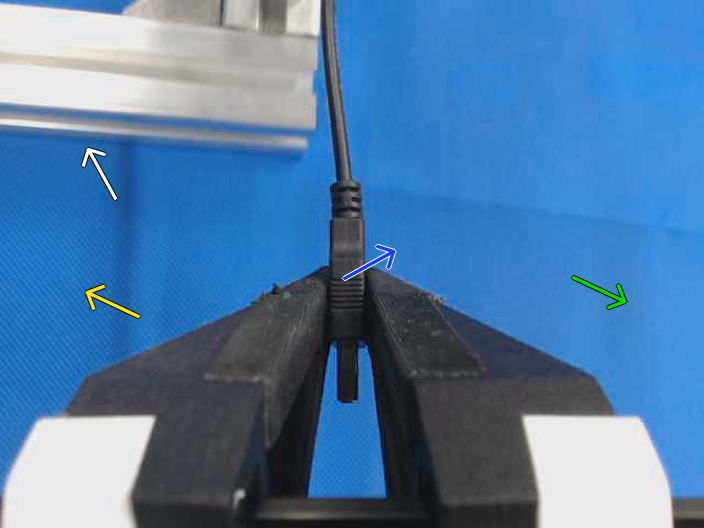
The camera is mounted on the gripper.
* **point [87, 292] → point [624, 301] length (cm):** 17.6
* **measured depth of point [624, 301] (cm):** 24.0
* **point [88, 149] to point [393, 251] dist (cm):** 10.1
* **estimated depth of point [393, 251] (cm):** 22.8
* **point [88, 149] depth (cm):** 21.5
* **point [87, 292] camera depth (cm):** 20.9
